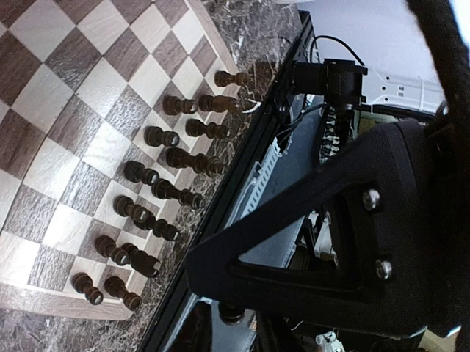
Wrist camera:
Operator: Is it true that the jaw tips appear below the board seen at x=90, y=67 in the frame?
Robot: Yes.
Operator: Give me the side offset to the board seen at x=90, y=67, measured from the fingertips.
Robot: Something like 89 mm left.
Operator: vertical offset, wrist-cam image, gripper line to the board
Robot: Just 96 mm up.
